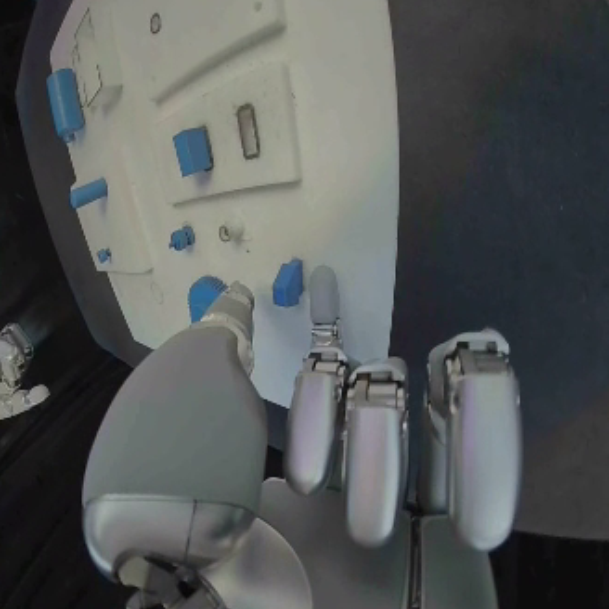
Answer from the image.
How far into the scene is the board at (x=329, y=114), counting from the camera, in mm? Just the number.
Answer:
111
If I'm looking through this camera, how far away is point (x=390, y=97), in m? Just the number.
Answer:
0.097
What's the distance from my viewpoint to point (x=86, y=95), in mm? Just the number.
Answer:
142
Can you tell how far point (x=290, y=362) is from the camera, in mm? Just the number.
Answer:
195
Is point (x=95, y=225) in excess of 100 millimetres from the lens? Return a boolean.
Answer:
True
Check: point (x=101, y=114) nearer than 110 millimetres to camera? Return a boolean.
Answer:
False
